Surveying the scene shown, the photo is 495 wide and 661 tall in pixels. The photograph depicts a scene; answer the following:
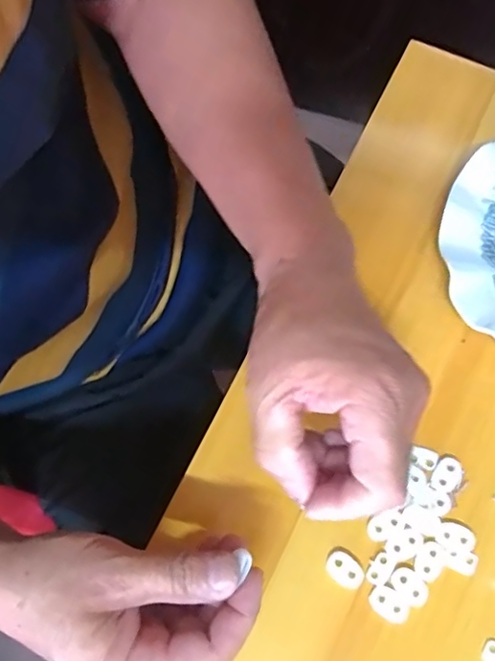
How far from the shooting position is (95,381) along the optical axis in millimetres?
428

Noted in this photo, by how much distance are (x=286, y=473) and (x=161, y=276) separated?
247mm

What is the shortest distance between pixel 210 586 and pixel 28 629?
8.4cm

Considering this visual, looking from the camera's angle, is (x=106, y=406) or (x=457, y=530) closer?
(x=457, y=530)

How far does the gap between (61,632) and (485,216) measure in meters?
0.359

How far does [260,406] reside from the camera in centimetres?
25.4

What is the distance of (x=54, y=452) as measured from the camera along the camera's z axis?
16.15 inches

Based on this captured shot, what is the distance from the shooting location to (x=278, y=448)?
0.250m

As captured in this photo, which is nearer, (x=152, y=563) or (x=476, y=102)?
(x=152, y=563)

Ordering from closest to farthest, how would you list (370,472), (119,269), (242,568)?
(370,472), (242,568), (119,269)

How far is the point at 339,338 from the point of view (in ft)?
0.805

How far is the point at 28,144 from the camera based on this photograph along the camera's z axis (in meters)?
0.281

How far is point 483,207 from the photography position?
395 millimetres

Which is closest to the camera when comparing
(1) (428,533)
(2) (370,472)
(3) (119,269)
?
(2) (370,472)

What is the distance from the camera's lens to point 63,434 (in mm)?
411

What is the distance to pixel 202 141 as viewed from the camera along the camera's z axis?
12.90 inches

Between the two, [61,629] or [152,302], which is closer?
[61,629]

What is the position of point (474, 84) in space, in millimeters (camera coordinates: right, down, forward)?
(163, -174, 433)

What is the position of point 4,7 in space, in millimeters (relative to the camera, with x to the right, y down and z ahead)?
(-94, -123, 233)

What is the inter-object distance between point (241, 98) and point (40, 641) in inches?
11.25

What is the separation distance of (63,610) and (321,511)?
0.404 feet

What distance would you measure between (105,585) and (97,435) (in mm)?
189

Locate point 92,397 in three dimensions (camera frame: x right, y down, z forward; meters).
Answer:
(-0.119, 0.052, 0.425)
